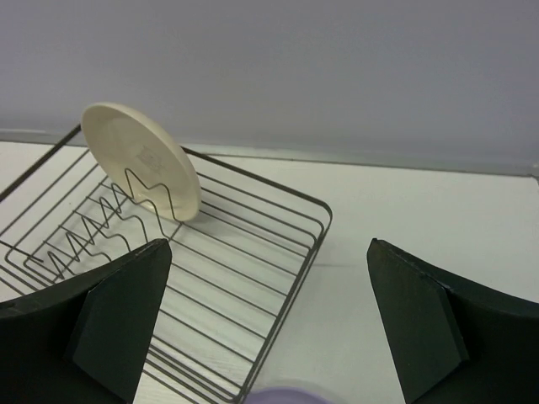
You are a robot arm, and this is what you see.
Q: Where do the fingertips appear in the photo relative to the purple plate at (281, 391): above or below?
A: Above
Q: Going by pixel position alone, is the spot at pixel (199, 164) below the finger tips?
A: No
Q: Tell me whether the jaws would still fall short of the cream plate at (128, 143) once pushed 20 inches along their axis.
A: No
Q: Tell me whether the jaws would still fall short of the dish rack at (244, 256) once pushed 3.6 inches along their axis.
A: Yes
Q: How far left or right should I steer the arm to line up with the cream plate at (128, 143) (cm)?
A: Left by 19.0 centimeters
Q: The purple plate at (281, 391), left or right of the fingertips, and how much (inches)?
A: Right by 0.7 inches
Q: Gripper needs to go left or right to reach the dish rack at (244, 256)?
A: Left
